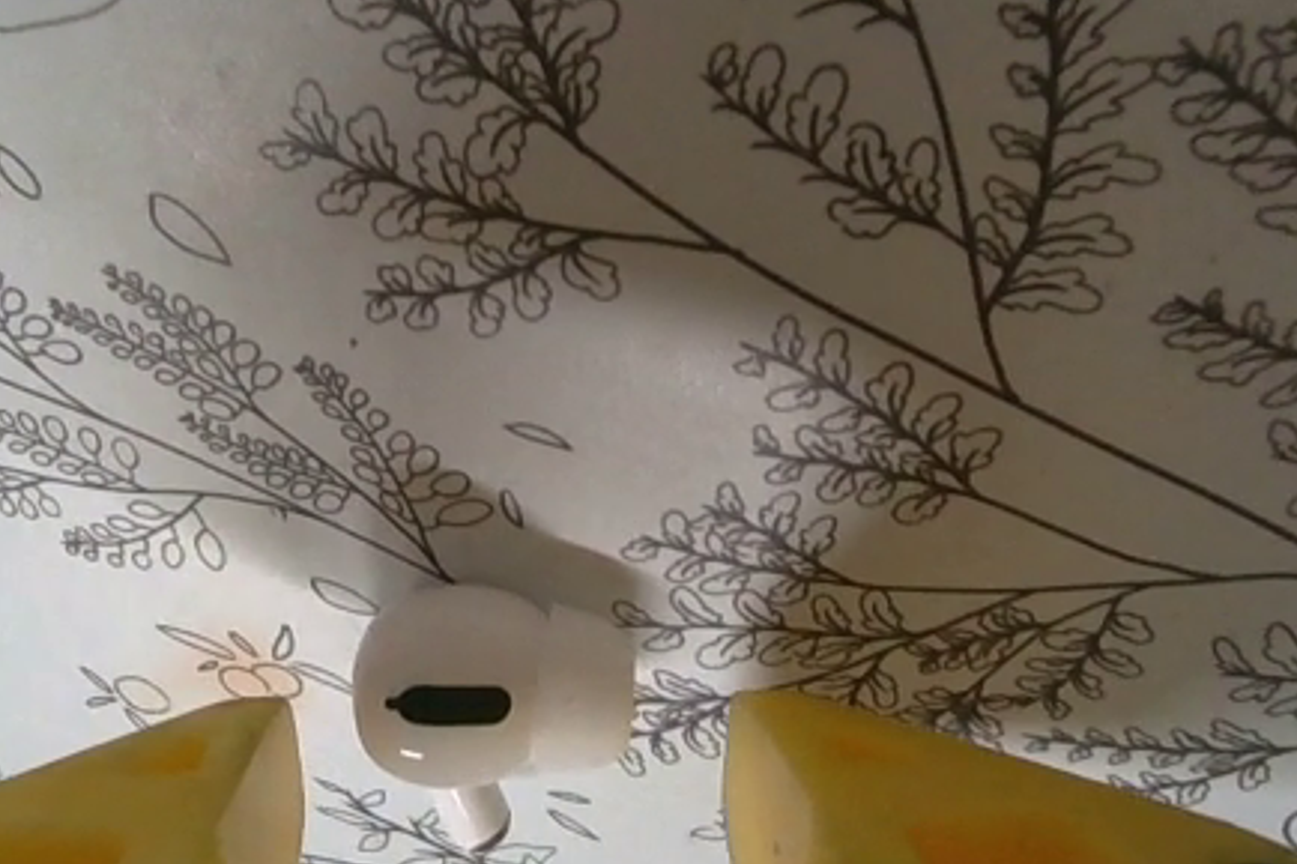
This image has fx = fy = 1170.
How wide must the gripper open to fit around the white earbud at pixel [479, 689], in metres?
0.020 m
